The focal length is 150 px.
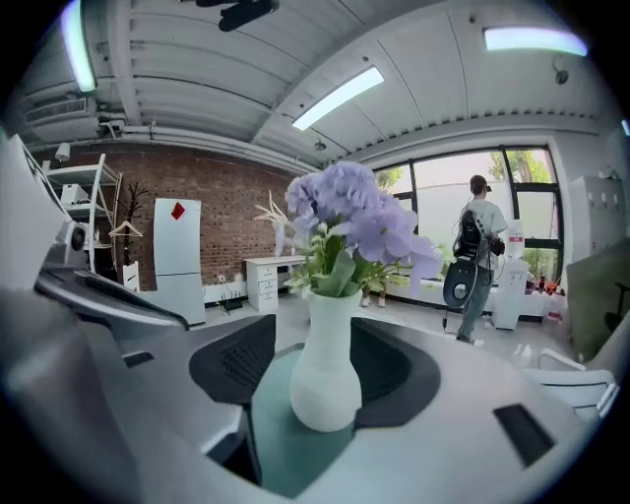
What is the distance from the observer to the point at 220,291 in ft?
6.760

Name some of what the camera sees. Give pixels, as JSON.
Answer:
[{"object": "vase", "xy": [325, 379]}]

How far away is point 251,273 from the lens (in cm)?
209.2

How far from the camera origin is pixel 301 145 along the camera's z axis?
2.425 meters

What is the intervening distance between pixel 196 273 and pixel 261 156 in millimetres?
2006

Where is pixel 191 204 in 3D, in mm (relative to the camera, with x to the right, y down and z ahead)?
(-1336, -481, 1321)

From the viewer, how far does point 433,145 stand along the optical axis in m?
1.659

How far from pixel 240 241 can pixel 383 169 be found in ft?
9.739

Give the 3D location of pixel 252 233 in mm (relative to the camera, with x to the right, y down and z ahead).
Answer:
(-1033, -244, 2395)

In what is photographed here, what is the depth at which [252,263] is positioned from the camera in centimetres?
205.2

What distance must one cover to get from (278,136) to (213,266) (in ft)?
7.746

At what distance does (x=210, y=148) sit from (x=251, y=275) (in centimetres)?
201.3

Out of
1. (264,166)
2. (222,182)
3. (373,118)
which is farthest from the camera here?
(264,166)

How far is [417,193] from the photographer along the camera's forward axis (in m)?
2.179

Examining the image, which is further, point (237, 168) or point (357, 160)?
point (357, 160)

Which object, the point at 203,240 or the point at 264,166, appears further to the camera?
the point at 264,166

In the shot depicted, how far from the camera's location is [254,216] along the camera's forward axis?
2.399 m

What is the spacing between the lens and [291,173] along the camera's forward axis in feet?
9.237
